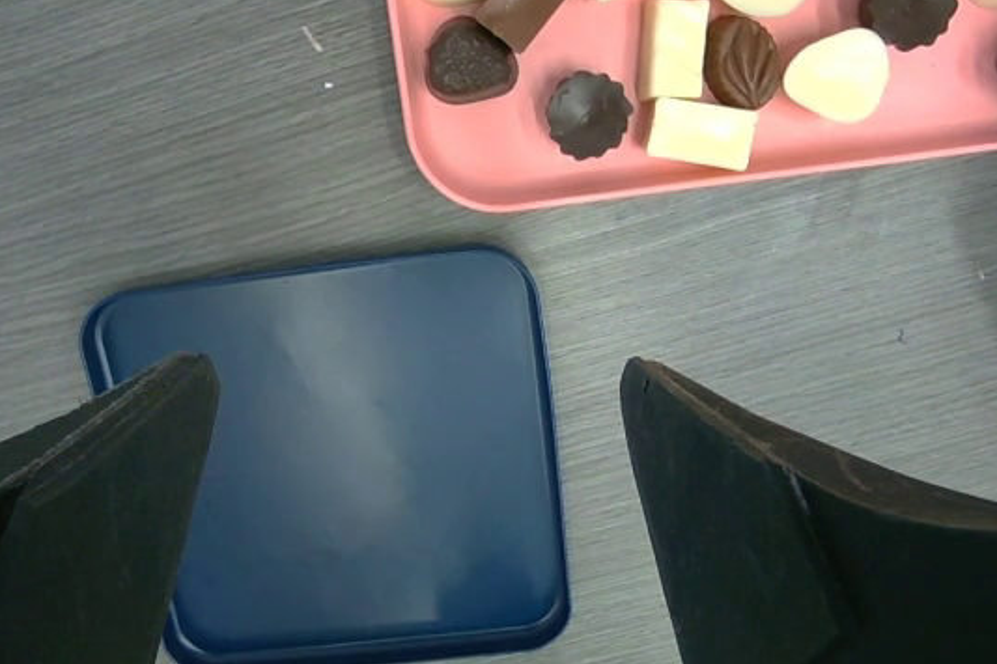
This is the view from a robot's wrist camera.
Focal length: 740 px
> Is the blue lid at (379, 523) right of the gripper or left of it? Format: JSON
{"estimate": "left"}
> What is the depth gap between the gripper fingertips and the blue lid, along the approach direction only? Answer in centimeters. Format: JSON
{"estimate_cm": 4.2}
